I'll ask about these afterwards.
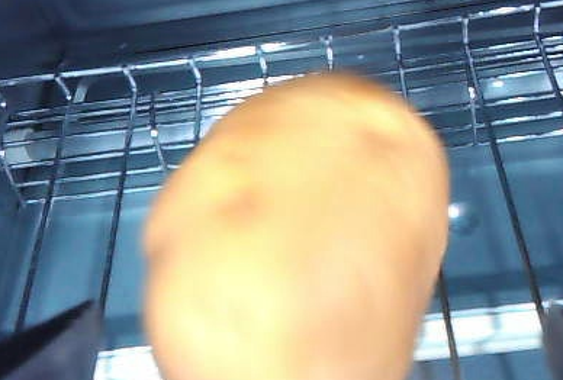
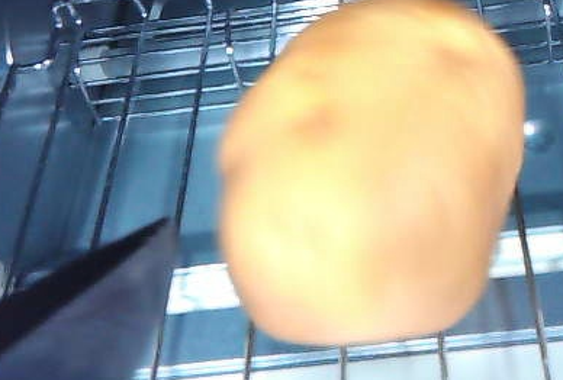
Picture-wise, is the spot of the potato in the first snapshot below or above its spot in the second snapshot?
Below.
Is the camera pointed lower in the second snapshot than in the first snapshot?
Yes.
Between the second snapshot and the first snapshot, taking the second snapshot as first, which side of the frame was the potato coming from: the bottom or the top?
The top.
